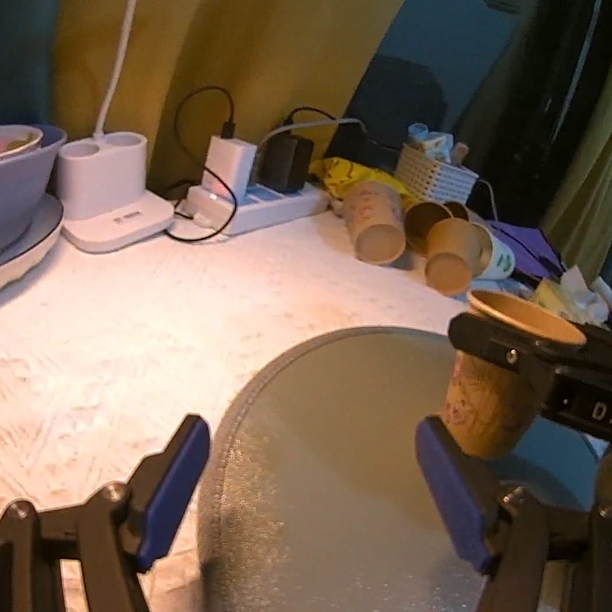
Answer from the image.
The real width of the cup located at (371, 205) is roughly 6 centimeters.
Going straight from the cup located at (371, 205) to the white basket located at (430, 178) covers 17 centimeters.
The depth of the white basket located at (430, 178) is 46 centimeters.
